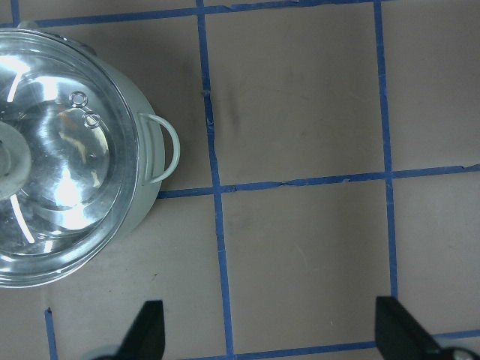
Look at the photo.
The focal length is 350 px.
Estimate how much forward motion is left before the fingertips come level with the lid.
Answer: 253 mm.
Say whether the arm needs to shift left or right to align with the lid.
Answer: Left.
